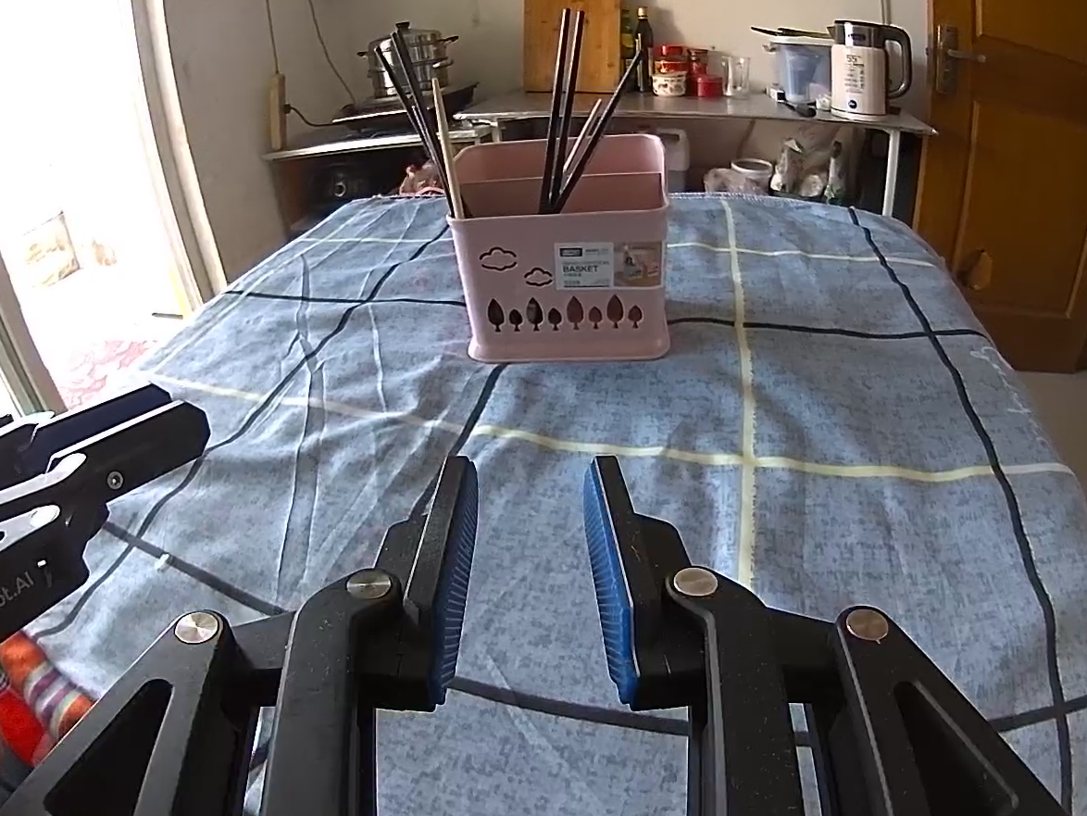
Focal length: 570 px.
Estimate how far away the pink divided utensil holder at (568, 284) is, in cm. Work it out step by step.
True size ≈ 14.0 cm
Edges: (455, 252), (666, 246)
Size in the image = √((666 - 455)² + (252 - 246)²) = 211 px
Depth = focal length × true size / size in the image = 570 × 14.0 / 211 = 37.8 cm
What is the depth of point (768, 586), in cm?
22.0
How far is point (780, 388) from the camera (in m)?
0.339
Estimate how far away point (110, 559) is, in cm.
25.6
